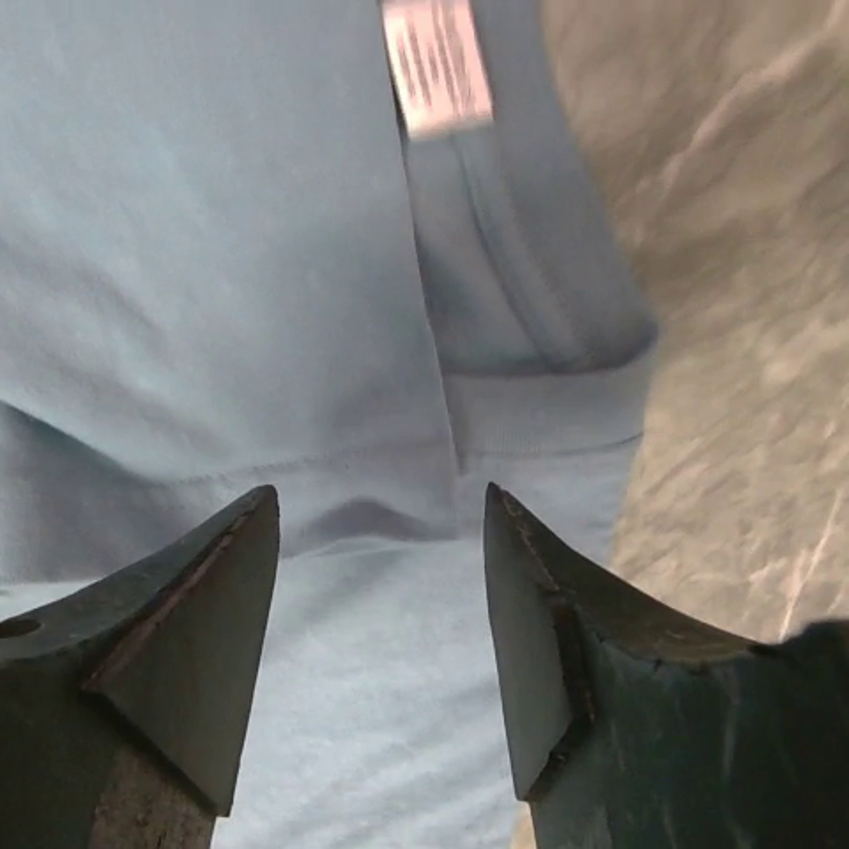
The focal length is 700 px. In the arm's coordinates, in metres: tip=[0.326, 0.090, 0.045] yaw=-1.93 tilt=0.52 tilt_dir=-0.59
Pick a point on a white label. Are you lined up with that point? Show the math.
White label: pixel (430, 34)
Where the gripper would land: (366, 440)
Gap right in the picture ≈ 0.016 m
Gap up in the picture ≈ 0.095 m
Picture right, in the arm's axes = (cos(yaw), sin(yaw)) = (cos(-1.93), sin(-1.93)) = (-0.352, -0.936)
Picture up, in the arm's axes = (-sin(yaw), cos(yaw)) = (0.936, -0.352)
Move = gap right * picture right + gap up * picture up = 0.016 * (-0.352, -0.936) + 0.095 * (0.936, -0.352) = (0.083, -0.048) m
Target = tip + move = (0.326, 0.090) + (0.083, -0.048) = (0.409, 0.042) m
Distance to move = sqrt(0.083^2 + (-0.048)^2) = 0.096 m
Lined up (within 0.02 m)? 0.096 >= 0.02, so no
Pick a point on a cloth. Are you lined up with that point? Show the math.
Cloth: pixel (151, 273)
Where the gripper would land: (366, 440)
Gap right in the picture ≈ -0.049 m
Gap up in the picture ≈ 0.045 m
Picture right, in the arm's axes = (cos(yaw), sin(yaw)) = (cos(-1.93), sin(-1.93)) = (-0.352, -0.936)
Picture up, in the arm's axes = (-sin(yaw), cos(yaw)) = (0.936, -0.352)
Move = gap right * picture right + gap up * picture up = -0.049 * (-0.352, -0.936) + 0.045 * (0.936, -0.352) = (0.059, 0.030) m
Target = tip + move = (0.326, 0.090) + (0.059, 0.030) = (0.385, 0.120) m
Distance to move = sqrt(0.059^2 + 0.030^2) = 0.066 m
Lined up (within 0.02 m)? 0.066 >= 0.02, so no
